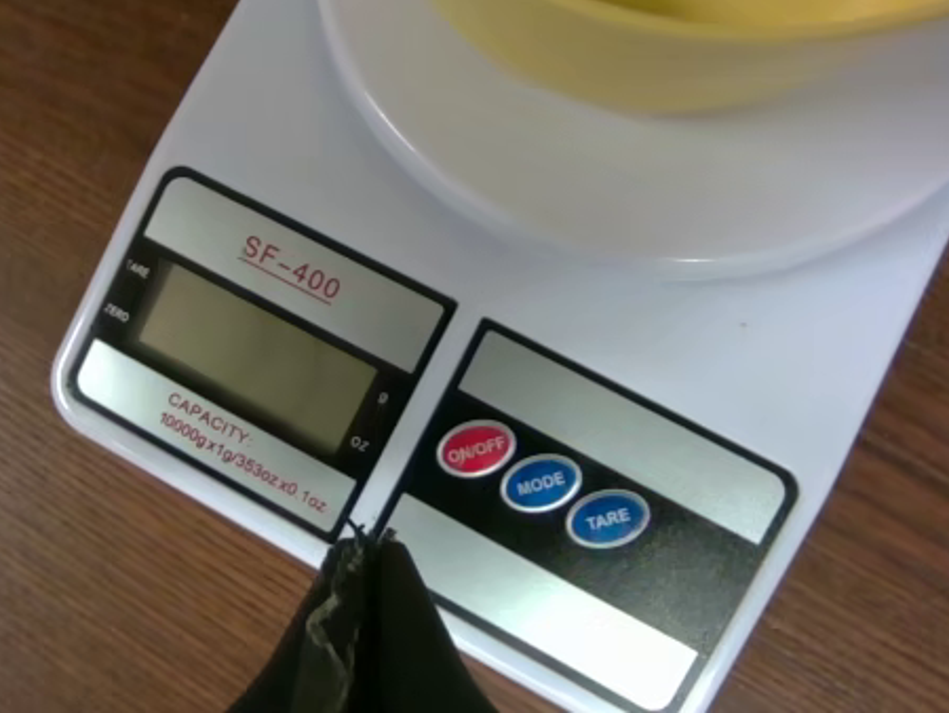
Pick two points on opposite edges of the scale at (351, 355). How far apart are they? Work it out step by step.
True span: about 15.1 cm
Edges: (217, 44), (876, 385)
Span in the image = sqrt((876 - 217)^2 + (385 - 44)^2) = 742 px
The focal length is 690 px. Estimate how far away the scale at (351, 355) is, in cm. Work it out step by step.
Depth = focal length * true span / span in the image = 690 * 15.1 / 742 = 14.0 cm
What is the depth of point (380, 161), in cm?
14.1
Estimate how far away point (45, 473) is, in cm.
16.3
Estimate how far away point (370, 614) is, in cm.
7.1
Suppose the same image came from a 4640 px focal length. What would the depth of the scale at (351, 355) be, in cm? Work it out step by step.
Depth = focal length * true span / span in the image = 4640 * 15.1 / 742 = 94.4 cm
